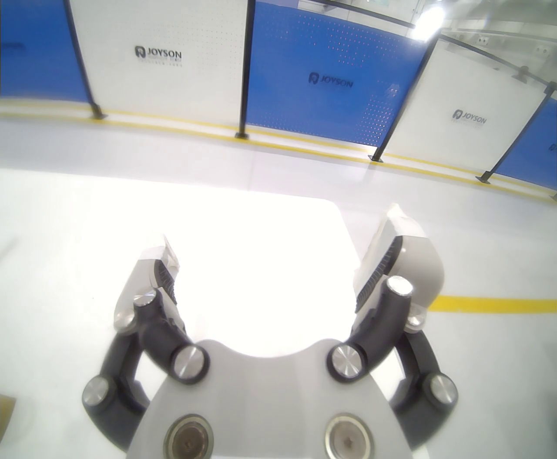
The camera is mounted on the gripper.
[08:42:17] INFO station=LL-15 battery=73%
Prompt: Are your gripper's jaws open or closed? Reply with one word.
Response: Open

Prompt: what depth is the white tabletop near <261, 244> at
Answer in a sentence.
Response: From where the picture was taken, the white tabletop near <261, 244> is about 0.37m away.

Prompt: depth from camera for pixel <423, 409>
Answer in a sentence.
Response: From the lens, pixel <423, 409> is about 0.06m away.

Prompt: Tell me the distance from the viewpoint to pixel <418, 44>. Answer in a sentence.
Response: The camera depth at pixel <418, 44> is 1.56m.

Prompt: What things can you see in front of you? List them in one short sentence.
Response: I can see my gripper, a bright white tabletop, blue and white partition panels with black posts, a pale floor with yellow lines, and a bright light.

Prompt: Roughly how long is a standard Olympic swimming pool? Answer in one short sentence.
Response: An Olympic swimming pool is 50 metres long.

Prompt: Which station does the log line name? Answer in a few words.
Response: Station LL-15

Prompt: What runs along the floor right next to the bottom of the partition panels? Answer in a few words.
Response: A yellow line

